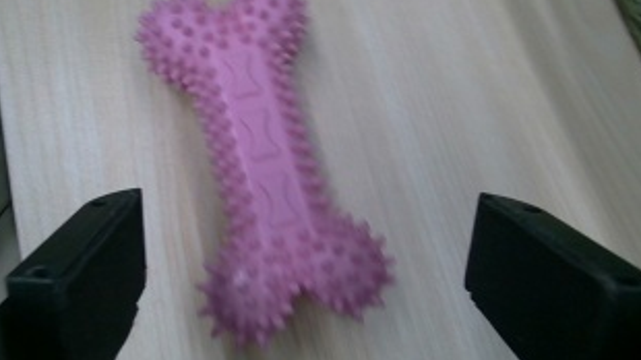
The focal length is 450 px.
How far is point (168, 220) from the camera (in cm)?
16.0
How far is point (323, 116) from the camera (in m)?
0.17
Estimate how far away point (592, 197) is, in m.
0.17
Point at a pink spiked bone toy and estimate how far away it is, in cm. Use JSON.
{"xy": [296, 249], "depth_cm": 13.0}
